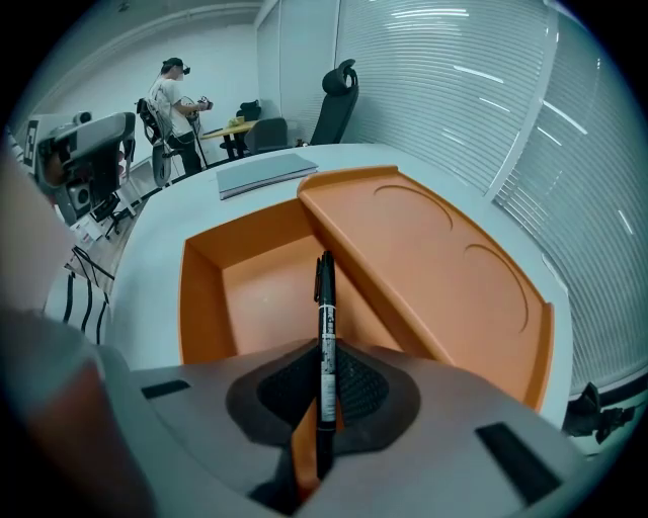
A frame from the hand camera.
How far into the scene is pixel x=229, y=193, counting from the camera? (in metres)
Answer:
Maybe 0.250 metres.
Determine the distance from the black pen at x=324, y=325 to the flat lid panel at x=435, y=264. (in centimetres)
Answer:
Approximately 8.7 centimetres.
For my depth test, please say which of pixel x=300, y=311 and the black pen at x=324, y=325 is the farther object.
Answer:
I'd go with pixel x=300, y=311.
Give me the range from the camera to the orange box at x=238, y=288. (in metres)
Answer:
0.142 metres.
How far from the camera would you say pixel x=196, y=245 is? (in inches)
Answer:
Roughly 4.6 inches from the viewpoint.
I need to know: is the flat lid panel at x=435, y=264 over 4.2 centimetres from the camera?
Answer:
Yes.
